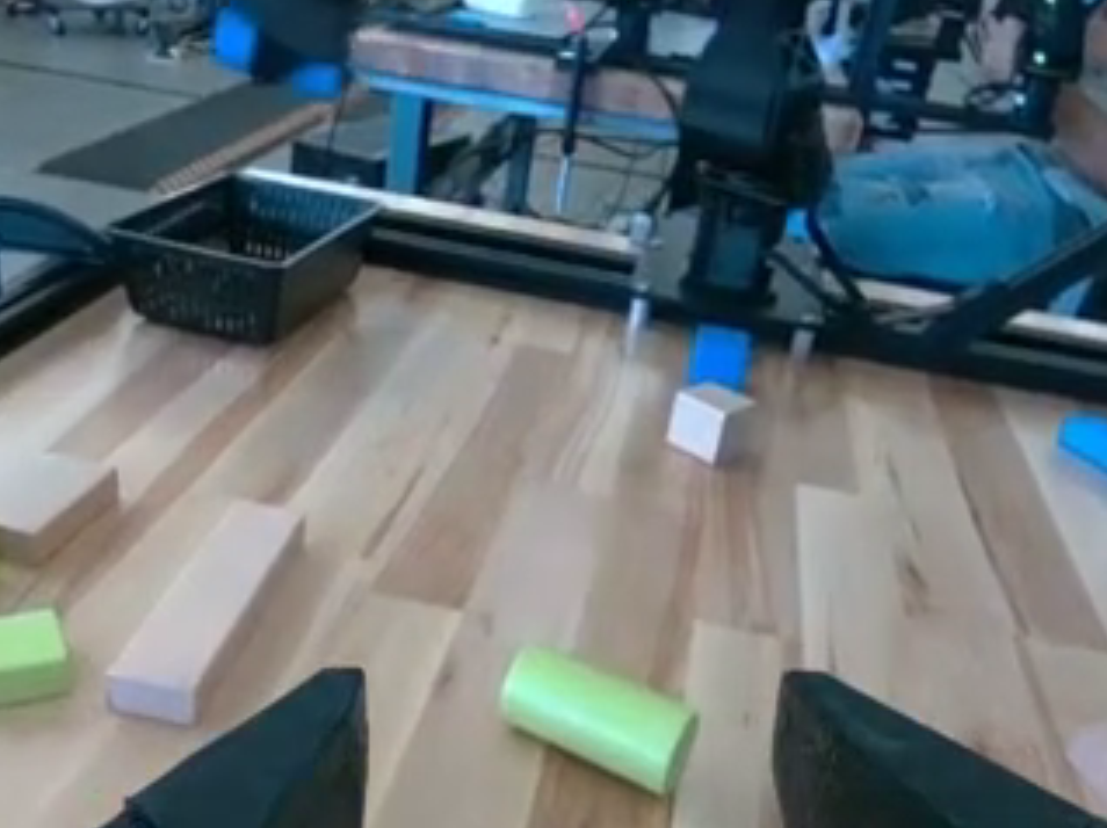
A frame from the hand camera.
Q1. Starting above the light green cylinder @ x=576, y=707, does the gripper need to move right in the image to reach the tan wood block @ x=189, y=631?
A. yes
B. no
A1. B. no

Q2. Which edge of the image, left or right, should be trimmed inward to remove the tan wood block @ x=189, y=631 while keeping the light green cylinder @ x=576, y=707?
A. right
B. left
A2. B. left

